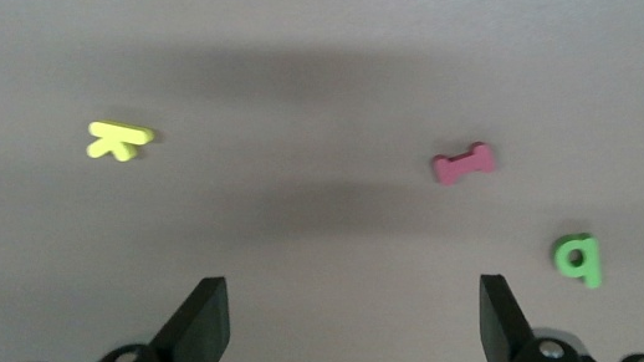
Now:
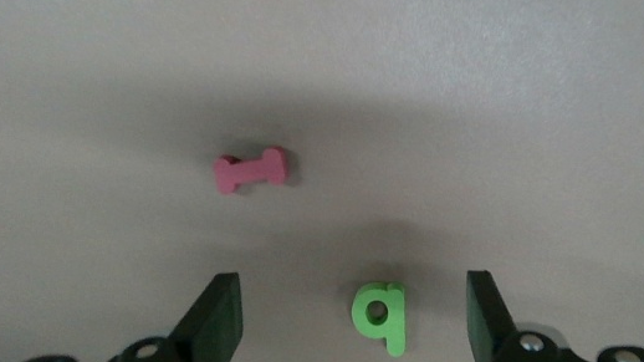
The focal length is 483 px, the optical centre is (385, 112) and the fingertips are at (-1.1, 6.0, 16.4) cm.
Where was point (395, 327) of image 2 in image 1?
[592, 267]
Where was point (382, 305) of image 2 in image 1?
[577, 252]
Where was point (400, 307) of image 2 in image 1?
[595, 252]
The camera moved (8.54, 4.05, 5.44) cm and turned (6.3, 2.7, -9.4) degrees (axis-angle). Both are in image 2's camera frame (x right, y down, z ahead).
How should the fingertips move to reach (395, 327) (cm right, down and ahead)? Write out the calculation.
Same point in image 1: (592, 267)
Lens distortion: small
Corrected for the turn = (592, 267) rotated by (-6.3, -2.7, 9.4) degrees = (541, 356)
Shift in x = 541 - 395 = 146 px
Pixels from centre = 541 - 385 = 156 px
Depth = (focal length * move right - pixels from centre * move ahead) / shift = (483 * 8.54 - 156 * 5.44) / 146 = (4124.82 - 848.64) / 146 = 3276.18 / 146 = 22.4 cm
Right of the camera = (x - centre x) * depth / focal length = (395 - 385) * 22.4 / 483 = 0.5 cm
Down from the camera = (y - centre y) * depth / focal length = (327 - 112) * 22.4 / 483 = 10.0 cm
From the fingertips = (right, down, depth) - fingertips = (0.5, 10.0, 22.4) - (-1.1, 6.0, 16.4) = (1.6, 4.0, 6.0) cm
Between the fingers? no
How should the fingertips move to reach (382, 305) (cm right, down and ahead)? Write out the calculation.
Same point in image 1: (577, 252)
Lens distortion: small
Corrected for the turn = (577, 252) rotated by (-6.3, -2.7, 9.4) degrees = (528, 338)
Shift in x = 528 - 382 = 146 px
Pixels from centre = 528 - 385 = 143 px
Depth = (focal length * move right - pixels from centre * move ahead) / shift = (483 * 8.54 - 143 * 5.44) / 146 = (4124.82 - 777.92) / 146 = 3346.9 / 146 = 22.9 cm
Right of the camera = (x - centre x) * depth / focal length = (382 - 385) * 22.9 / 483 = -0.1 cm
Down from the camera = (y - centre y) * depth / focal length = (305 - 112) * 22.9 / 483 = 9.2 cm
From the fingertips = (right, down, depth) - fingertips = (-0.1, 9.2, 22.9) - (-1.1, 6.0, 16.4) = (1.0, 3.2, 6.5) cm
Between the fingers? no
